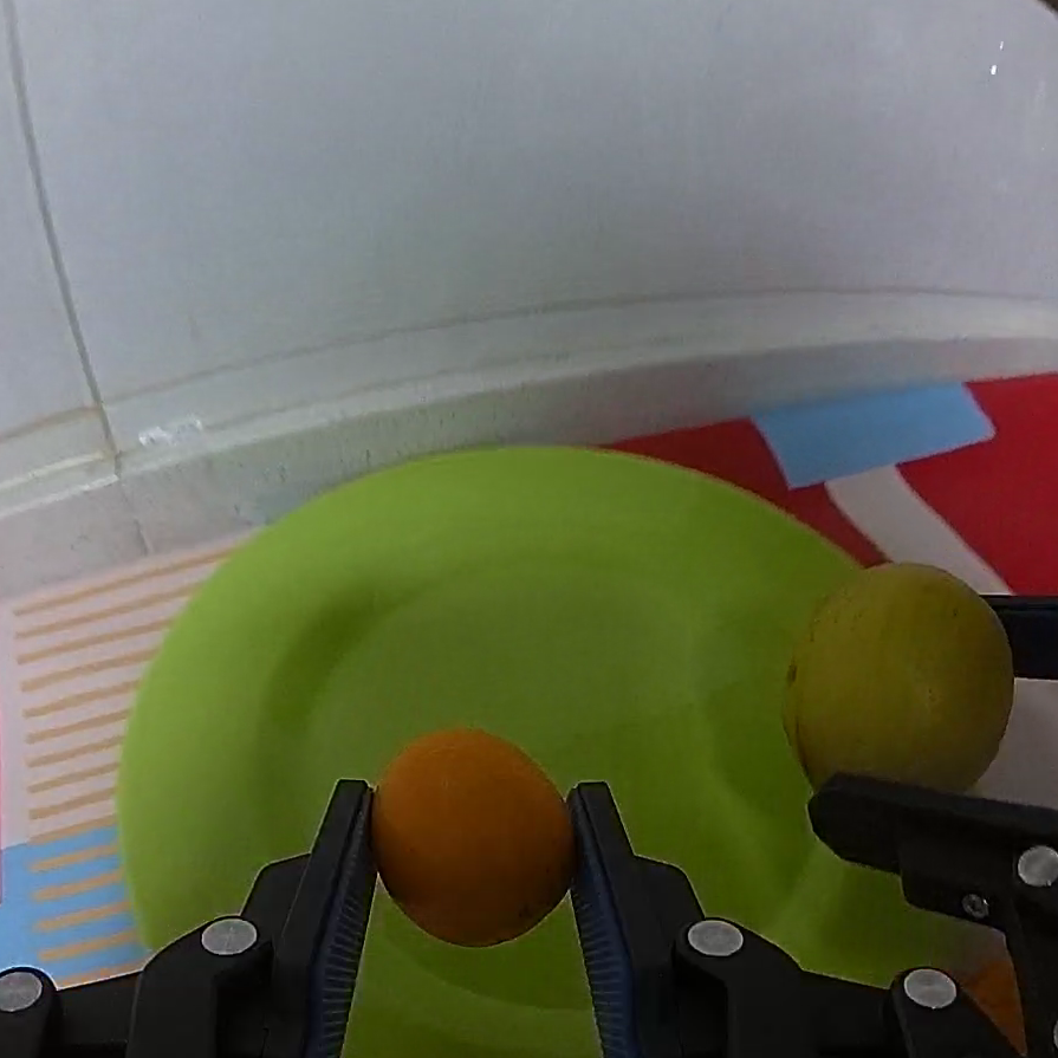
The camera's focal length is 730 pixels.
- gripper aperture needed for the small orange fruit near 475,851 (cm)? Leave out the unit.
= 3.2
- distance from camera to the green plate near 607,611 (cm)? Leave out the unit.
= 20.9
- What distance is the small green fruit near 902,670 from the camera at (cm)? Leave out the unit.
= 10.6
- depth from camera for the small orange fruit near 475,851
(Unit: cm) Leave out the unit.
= 9.7
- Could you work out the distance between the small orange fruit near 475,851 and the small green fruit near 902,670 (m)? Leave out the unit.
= 0.076
